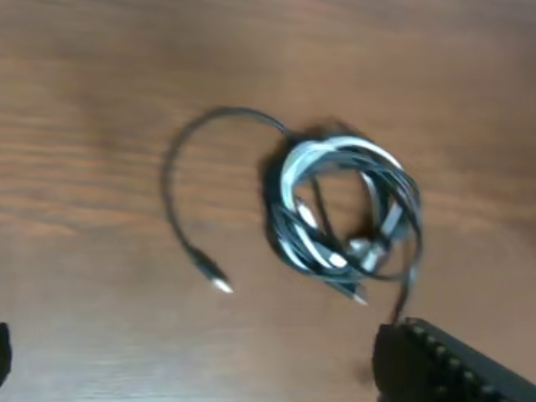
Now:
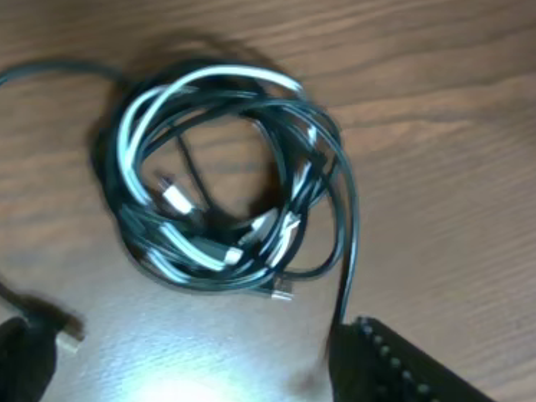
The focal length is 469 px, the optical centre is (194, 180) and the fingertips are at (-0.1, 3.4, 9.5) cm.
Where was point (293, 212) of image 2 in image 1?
[381, 244]
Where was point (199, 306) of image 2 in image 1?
[302, 291]
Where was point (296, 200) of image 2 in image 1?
[385, 235]
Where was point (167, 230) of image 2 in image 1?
[301, 230]
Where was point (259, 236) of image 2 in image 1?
[357, 253]
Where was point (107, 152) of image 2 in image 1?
[274, 172]
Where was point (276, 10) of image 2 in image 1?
[387, 121]
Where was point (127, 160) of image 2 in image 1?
[286, 180]
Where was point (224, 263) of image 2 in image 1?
[330, 264]
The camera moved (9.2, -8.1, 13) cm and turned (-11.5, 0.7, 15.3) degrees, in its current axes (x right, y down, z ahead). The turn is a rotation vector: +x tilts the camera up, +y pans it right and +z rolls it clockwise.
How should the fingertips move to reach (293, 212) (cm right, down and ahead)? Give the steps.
In image 1: (381, 244)
Lens distortion: small
Corrected for the turn = (381, 244) rotated by (11.5, -0.7, -15.3) degrees = (373, 100)
Shift in y = 100 - 212 = -112 px
Pixels from centre = 100 - 180 = -80 px
Depth = (focal length * move down - pixels from centre * move ahead) / shift = (469 * (-8.1) - (-80) * 13) / (-112) = (-3798.9 - (-1040)) / (-112) = -2758.9 / (-112) = 24.6 cm
Right of the camera = (x - centre x) * depth / focal length = (293 - 194) * 24.6 / 469 = 5.2 cm
Down from the camera = (y - centre y) * depth / focal length = (212 - 180) * 24.6 / 469 = 1.7 cm
From the fingertips = (right, down, depth) - fingertips = (5.2, 1.7, 24.6) - (-0.1, 3.4, 9.5) = (5.3, -1.7, 15.1) cm
Between the fingers? no
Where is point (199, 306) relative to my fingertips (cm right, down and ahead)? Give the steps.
In image 1: (302, 291)
Lens distortion: small
Corrected for the turn = (302, 291) rotated by (11.5, -0.7, -15.3) degrees = (306, 165)
Shift in y = 165 - 306 = -141 px
Pixels from centre = 165 - 180 = -15 px
Depth = (focal length * move down - pixels from centre * move ahead) / shift = (469 * (-8.1) - (-15) * 13) / (-141) = (-3798.9 - (-195)) / (-141) = -3603.9 / (-141) = 25.6 cm
Right of the camera = (x - centre x) * depth / focal length = (199 - 194) * 25.6 / 469 = 0.3 cm
Down from the camera = (y - centre y) * depth / focal length = (306 - 180) * 25.6 / 469 = 6.9 cm
From the fingertips = (right, down, depth) - fingertips = (0.3, 6.9, 25.6) - (-0.1, 3.4, 9.5) = (0.4, 3.5, 16.1) cm
Between the fingers? no
